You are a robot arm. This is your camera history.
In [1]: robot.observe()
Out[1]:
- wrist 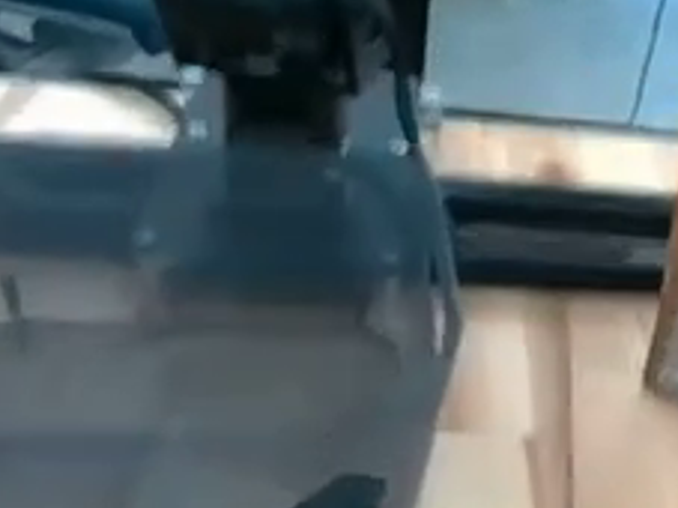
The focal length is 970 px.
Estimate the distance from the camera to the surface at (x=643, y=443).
0.372 m, roughly.
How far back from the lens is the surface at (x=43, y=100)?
It's roughly 0.616 m from the lens.
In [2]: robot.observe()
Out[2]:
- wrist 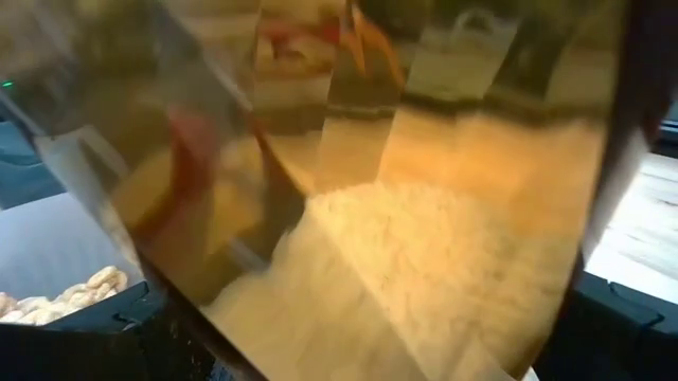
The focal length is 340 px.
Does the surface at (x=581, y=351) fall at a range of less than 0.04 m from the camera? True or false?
False.
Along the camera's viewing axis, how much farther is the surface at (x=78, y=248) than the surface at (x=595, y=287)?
Estimated 0.131 m.
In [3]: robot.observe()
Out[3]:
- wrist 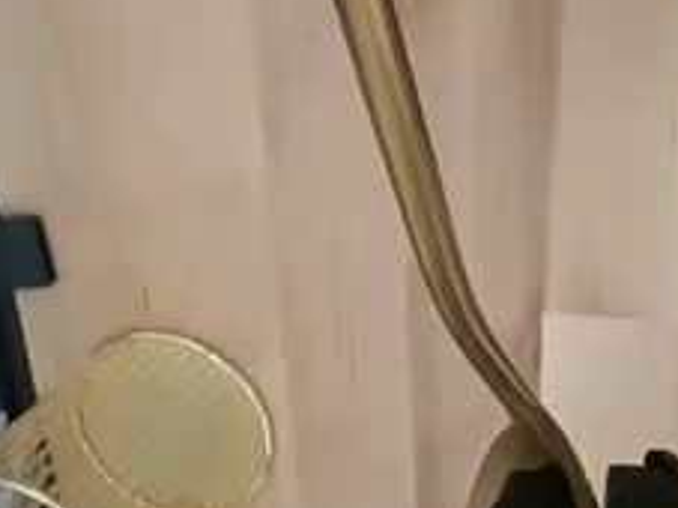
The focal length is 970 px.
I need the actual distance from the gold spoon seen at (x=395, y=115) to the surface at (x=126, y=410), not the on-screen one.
About 0.305 m.
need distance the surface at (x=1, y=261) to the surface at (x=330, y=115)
Around 0.135 m, point to point.
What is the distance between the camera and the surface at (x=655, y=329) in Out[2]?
Looks like 0.058 m.
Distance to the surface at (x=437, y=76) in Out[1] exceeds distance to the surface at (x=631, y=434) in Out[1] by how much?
by 2.382 m
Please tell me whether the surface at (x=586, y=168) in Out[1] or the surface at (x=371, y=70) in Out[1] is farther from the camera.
The surface at (x=586, y=168) in Out[1], it's more distant.
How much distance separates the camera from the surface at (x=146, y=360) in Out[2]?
0.065 m, roughly.
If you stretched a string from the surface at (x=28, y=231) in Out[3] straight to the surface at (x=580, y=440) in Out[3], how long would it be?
0.207 m or so.
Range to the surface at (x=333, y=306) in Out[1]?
0.438 m.
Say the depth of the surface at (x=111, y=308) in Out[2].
0.063 m, roughly.
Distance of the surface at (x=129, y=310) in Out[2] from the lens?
Roughly 0.063 m from the viewpoint.
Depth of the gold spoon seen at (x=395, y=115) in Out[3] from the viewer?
Looks like 0.102 m.
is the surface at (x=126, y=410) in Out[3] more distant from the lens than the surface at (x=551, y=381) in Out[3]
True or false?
True.
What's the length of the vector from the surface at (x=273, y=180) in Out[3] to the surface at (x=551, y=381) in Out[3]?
Roughly 0.115 m in a straight line.
